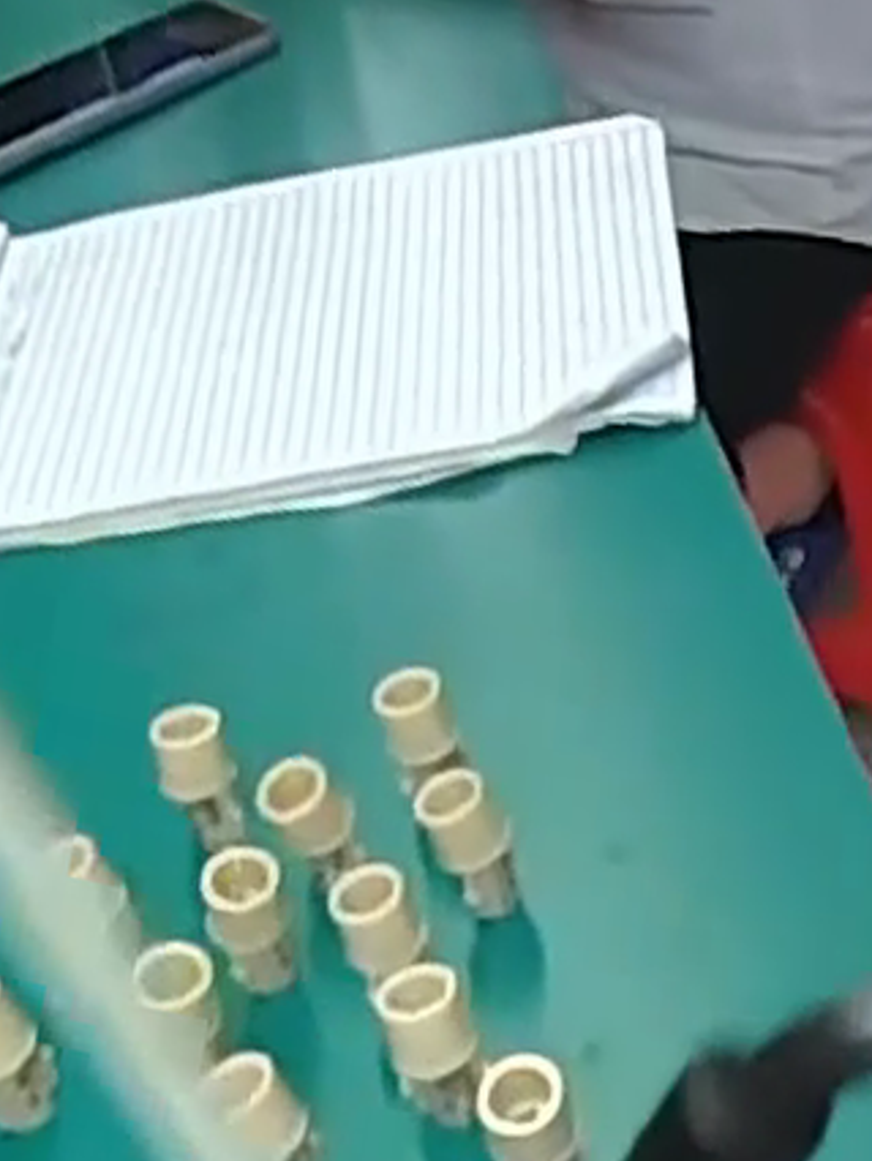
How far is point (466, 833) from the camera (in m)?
0.508
